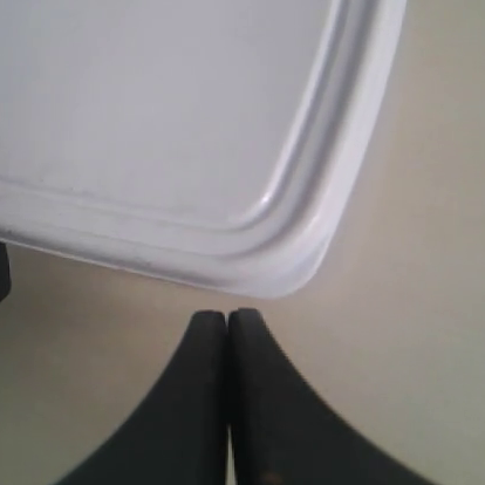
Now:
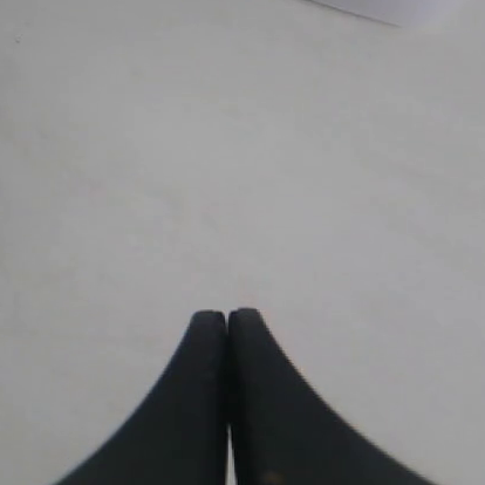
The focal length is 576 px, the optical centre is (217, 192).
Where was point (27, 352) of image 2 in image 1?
out of view
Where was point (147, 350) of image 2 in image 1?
out of view
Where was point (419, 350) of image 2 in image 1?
out of view
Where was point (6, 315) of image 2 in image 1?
out of view
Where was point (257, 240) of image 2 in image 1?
hidden
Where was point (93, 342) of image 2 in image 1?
out of view
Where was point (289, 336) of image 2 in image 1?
out of view
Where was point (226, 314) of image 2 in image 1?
on the gripper
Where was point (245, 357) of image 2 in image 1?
on the gripper
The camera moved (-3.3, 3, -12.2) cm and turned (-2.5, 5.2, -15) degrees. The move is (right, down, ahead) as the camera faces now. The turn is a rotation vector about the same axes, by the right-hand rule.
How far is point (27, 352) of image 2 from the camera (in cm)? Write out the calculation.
In image 1: out of view, so can't triangulate
Depth by eye ≈ 30.6 cm
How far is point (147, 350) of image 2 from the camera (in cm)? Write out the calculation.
In image 1: out of view, so can't triangulate
Depth by eye ≈ 29.5 cm
